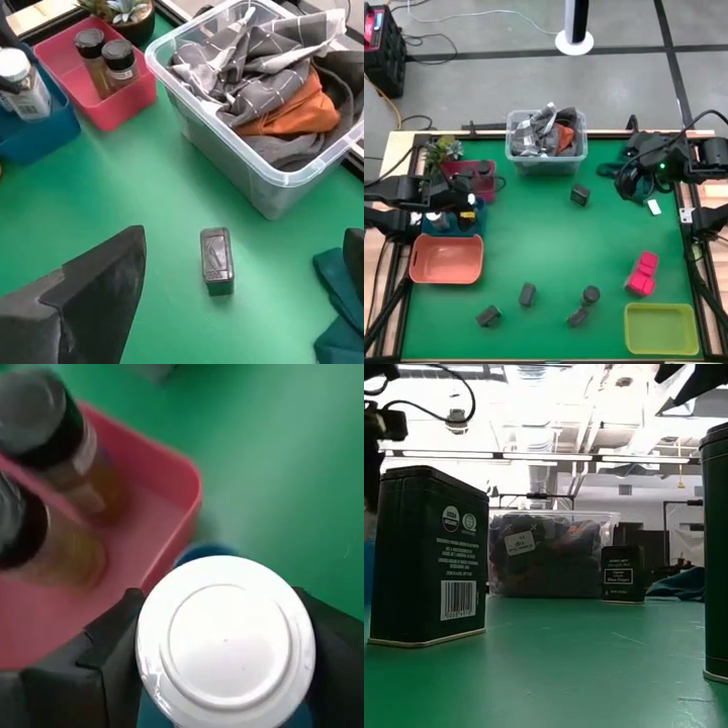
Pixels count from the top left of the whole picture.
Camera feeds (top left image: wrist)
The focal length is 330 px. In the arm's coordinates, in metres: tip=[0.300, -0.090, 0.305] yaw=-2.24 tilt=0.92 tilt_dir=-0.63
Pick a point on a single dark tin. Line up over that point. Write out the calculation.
Single dark tin: at (216, 260)
Spot straight below the gripper: (241, 343)
Error right in the picture ≈ -0.023 m
Error up in the picture ≈ 0.069 m
Picture right, in the arm's axes = (cos(yaw), sin(yaw)) = (cos(-2.24), sin(-2.24)) = (-0.620, -0.784)
Picture up, in the arm's axes = (-sin(yaw), cos(yaw)) = (0.784, -0.620)
Move = error right · picture right + error up · picture up = -0.023 · (-0.620, -0.784) + 0.069 · (0.784, -0.620) = (0.068, -0.025) m
Target = tip + move = (0.300, -0.090) + (0.068, -0.025) = (0.368, -0.115) m
Length of the move = √(0.068² + (-0.025)²) = 0.072 m
Lined up to begin with (within 0.02 m)? 0.072 ≥ 0.02, so no
